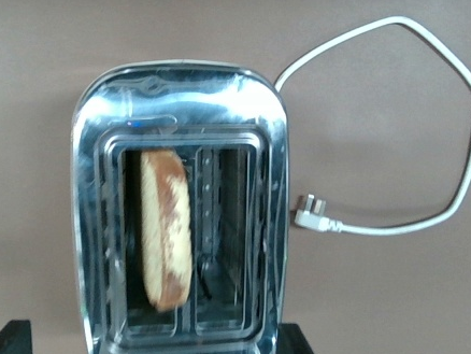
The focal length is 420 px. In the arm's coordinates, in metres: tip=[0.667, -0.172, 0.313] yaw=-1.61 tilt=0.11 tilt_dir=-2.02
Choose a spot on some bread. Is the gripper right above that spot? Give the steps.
Bread: pixel (167, 248)
Where the gripper would land: (150, 247)
Error right in the picture ≈ 0.010 m
Error up in the picture ≈ 0.005 m
Picture right, in the arm's axes = (cos(yaw), sin(yaw)) = (cos(-1.61), sin(-1.61)) = (-0.039, -0.999)
Picture up, in the arm's axes = (-sin(yaw), cos(yaw)) = (0.999, -0.039)
Move = error right × picture right + error up × picture up = 0.010 × (-0.039, -0.999) + 0.005 × (0.999, -0.039) = (0.005, -0.010) m
Goal = tip + move = (0.667, -0.172) + (0.005, -0.010) = (0.672, -0.182) m
Length of the move = √(0.005² + (-0.010)²) = 0.011 m
Lined up (within 0.02 m)? 0.011 < 0.02, so yes
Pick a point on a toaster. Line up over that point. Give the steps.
Toaster: pixel (215, 113)
Where the gripper would land: (150, 247)
Error right in the picture ≈ 0.048 m
Error up in the picture ≈ 0.084 m
Picture right, in the arm's axes = (cos(yaw), sin(yaw)) = (cos(-1.61), sin(-1.61)) = (-0.039, -0.999)
Picture up, in the arm's axes = (-sin(yaw), cos(yaw)) = (0.999, -0.039)
Move = error right × picture right + error up × picture up = 0.048 × (-0.039, -0.999) + 0.084 × (0.999, -0.039) = (0.082, -0.051) m
Goal = tip + move = (0.667, -0.172) + (0.082, -0.051) = (0.749, -0.223) m
Length of the move = √(0.082² + (-0.051)²) = 0.097 m
Lined up before moving (within 0.02 m)? 0.097 ≥ 0.02, so no
